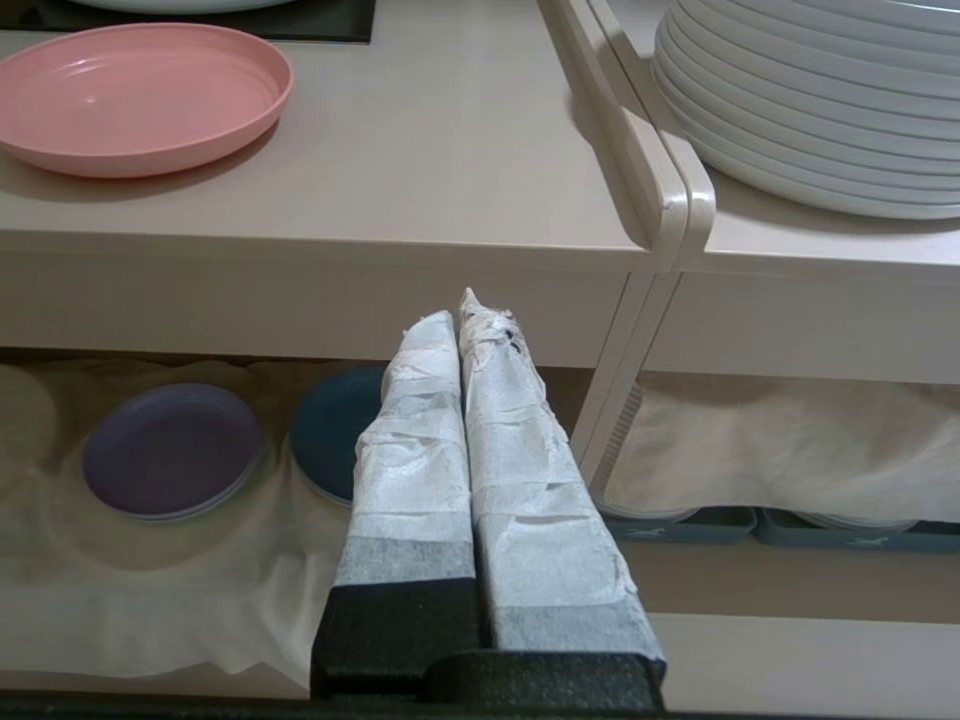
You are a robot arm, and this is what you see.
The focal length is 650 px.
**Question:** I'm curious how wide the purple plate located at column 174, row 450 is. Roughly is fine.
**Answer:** 0.19 m

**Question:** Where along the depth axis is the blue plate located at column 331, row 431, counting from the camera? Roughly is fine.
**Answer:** 0.75 m

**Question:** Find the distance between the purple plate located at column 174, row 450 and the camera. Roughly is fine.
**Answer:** 0.75 m

